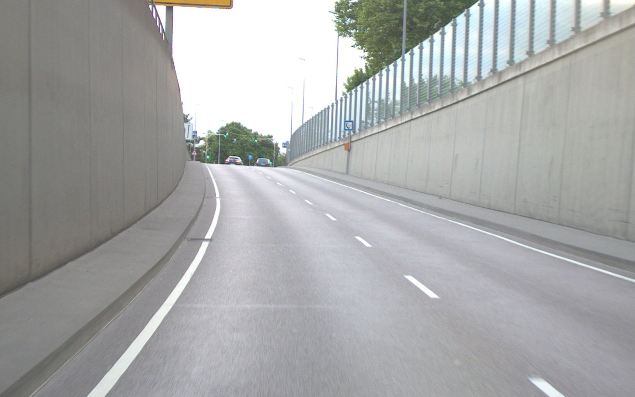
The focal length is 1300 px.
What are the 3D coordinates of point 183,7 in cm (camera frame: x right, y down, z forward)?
(-451, -637, 4374)

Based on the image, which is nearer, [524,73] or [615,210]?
[615,210]

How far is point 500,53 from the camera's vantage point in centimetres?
4069

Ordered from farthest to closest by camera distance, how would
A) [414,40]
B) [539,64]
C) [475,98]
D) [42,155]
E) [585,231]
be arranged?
[414,40], [475,98], [539,64], [585,231], [42,155]

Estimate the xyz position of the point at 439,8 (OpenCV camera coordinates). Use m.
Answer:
(6.59, -10.24, 70.45)

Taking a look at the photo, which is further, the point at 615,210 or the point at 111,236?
the point at 615,210

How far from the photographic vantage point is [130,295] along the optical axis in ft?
46.7

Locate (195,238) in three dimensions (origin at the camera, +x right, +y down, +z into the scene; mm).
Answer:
(-2400, 784, 25672)

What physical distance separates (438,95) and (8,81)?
40926 mm

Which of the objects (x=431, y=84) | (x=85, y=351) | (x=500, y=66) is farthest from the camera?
(x=431, y=84)

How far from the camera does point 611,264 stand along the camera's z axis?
21.4 m

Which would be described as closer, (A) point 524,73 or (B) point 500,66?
(A) point 524,73

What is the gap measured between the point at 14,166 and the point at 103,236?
6551 mm

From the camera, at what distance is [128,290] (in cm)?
1470

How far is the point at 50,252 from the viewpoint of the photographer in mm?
14923

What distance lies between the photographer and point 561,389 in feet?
31.5

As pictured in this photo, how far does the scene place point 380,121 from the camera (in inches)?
2732

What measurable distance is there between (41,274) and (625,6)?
56.0 feet

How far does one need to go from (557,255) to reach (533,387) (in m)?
15.2

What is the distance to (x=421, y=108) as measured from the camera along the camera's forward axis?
57264 mm

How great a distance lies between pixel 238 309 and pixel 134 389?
5.26 metres

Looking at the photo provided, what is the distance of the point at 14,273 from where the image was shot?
1293 centimetres

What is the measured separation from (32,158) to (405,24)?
190 ft
